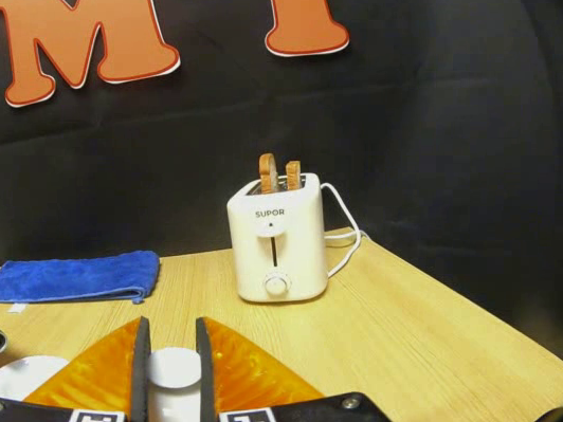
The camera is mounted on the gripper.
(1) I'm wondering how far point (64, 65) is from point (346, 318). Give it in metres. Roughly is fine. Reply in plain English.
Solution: The distance of point (346, 318) from point (64, 65) is about 0.64 m.
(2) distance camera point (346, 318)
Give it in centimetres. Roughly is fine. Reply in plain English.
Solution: Along the camera's viewing axis, point (346, 318) is 37 cm out.
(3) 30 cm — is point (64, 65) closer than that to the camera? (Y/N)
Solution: N
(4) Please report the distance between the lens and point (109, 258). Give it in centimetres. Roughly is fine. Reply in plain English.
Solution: Point (109, 258) lies at roughly 58 cm from the camera.
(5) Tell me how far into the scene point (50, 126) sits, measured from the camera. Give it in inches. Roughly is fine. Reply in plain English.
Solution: Point (50, 126) is at a depth of 19 in.
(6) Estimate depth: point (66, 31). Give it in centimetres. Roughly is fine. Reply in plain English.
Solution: Point (66, 31) appears at a camera distance of 43 cm.
